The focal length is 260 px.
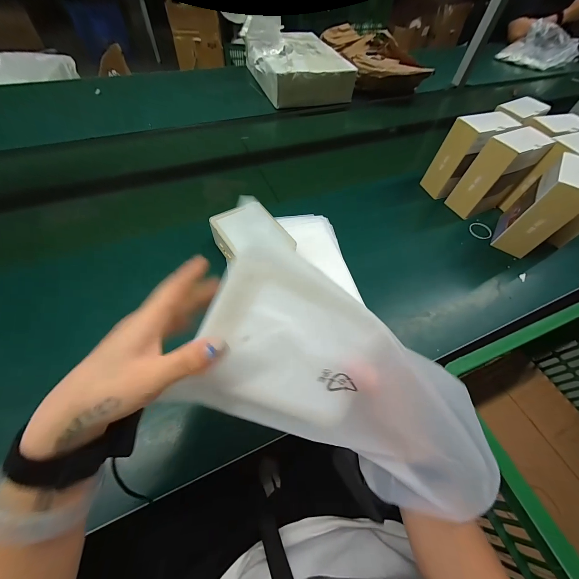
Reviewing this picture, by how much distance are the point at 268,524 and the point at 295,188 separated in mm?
654

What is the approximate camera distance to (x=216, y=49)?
1.83m

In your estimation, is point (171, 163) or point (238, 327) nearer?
point (238, 327)

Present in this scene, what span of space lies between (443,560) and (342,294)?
27.8 cm

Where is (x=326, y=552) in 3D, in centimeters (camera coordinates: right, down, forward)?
(5.0, 35.3, 35.1)

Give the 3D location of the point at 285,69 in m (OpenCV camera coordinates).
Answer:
(-0.012, -0.638, 0.760)

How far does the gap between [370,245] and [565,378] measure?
525 millimetres

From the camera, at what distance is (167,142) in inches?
29.06

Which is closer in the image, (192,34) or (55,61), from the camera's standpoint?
(55,61)

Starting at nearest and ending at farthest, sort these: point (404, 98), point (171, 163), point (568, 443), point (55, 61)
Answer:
point (568, 443) → point (171, 163) → point (404, 98) → point (55, 61)

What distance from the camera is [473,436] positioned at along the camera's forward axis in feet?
0.77

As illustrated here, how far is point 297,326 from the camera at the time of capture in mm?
210

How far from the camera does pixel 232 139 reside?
32.84 inches

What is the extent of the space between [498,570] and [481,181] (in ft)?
2.00

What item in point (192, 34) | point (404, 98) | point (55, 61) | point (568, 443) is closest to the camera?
point (568, 443)

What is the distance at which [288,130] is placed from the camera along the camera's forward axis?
852 millimetres

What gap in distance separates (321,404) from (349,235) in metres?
0.51

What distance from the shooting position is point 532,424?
0.57 m

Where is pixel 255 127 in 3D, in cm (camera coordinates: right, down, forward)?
(-10.8, -51.4, 82.9)

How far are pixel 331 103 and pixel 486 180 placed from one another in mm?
583

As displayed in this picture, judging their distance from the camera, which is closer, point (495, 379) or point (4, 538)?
point (4, 538)

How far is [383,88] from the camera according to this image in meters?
0.89

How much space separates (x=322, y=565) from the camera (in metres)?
0.34
